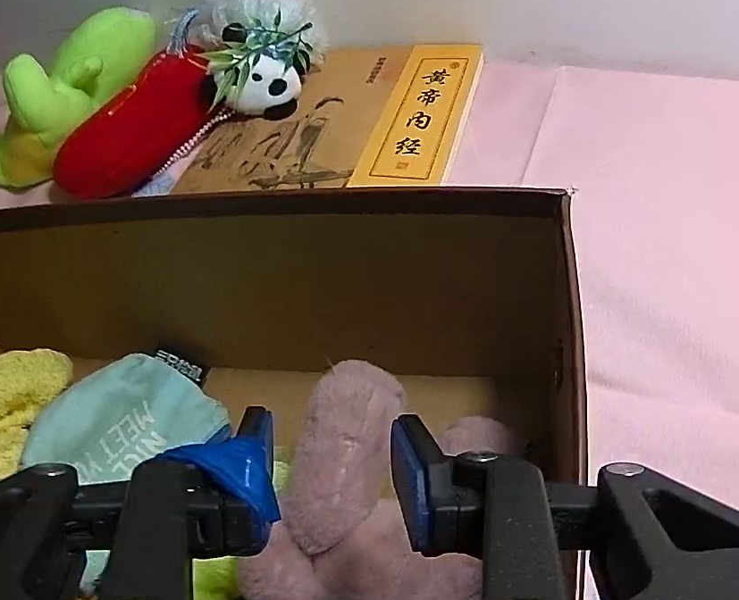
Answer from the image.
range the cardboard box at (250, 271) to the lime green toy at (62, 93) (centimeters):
31.1
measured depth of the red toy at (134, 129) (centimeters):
44.9
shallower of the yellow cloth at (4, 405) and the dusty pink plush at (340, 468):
dusty pink plush
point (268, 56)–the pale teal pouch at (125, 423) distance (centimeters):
29.6
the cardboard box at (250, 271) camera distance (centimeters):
28.1
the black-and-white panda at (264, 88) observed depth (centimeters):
46.2
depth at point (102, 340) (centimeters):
34.1
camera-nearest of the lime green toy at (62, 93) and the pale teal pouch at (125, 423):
pale teal pouch
